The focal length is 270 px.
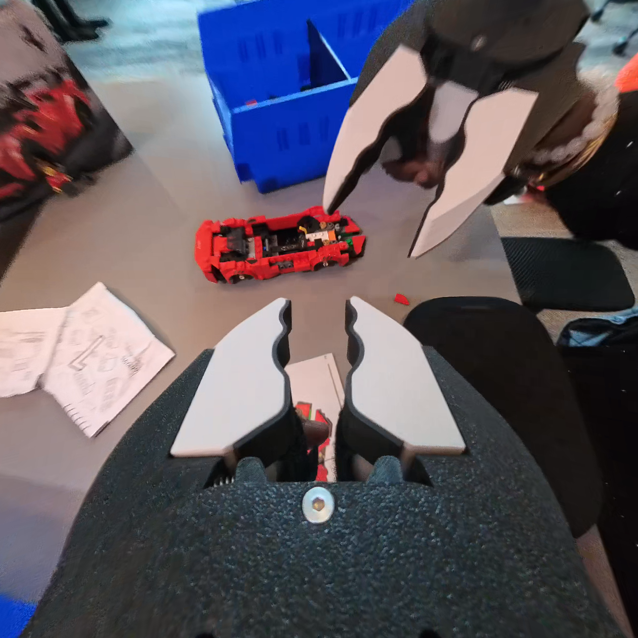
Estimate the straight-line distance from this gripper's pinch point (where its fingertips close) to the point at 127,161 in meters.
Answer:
0.421

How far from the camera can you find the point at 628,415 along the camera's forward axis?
0.191 meters

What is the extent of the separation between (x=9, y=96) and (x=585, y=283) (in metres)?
0.666

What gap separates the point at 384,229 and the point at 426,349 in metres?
0.243

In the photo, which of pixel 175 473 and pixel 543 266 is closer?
pixel 175 473

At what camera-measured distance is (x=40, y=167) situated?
32.7 cm

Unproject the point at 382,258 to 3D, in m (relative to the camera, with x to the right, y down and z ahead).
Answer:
(0.069, -0.066, 0.290)

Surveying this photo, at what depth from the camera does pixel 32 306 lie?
0.955 ft

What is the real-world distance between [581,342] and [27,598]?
702 millimetres

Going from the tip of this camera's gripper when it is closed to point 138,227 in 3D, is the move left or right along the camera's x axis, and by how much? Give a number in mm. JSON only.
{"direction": "left", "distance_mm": 222}

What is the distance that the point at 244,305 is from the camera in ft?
0.909

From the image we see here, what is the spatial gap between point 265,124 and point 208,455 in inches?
11.67

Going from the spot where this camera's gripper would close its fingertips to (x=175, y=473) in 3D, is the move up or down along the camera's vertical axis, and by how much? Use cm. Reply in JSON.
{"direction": "down", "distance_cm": 4.3}

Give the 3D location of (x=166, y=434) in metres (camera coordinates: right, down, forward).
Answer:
(-0.038, 0.029, 0.067)

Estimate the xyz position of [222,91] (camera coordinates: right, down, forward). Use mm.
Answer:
(-138, -324, 382)

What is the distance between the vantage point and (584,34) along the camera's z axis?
66.42 inches

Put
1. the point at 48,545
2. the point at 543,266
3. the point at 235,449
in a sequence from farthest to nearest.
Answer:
the point at 543,266 → the point at 48,545 → the point at 235,449

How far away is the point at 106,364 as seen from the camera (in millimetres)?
253

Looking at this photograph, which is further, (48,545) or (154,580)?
(48,545)

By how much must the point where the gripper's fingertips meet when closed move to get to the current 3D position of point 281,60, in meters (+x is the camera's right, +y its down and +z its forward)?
(-0.052, -0.354, 0.231)

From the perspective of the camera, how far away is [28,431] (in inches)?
9.35

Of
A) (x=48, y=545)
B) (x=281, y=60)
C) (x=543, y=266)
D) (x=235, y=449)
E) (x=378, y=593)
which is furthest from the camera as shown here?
(x=281, y=60)

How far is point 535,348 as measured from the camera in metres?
0.221

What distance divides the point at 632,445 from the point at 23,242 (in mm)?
619

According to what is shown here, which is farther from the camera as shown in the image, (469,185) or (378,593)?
(469,185)

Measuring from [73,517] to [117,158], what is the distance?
16.92 inches

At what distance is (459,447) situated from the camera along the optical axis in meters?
0.063
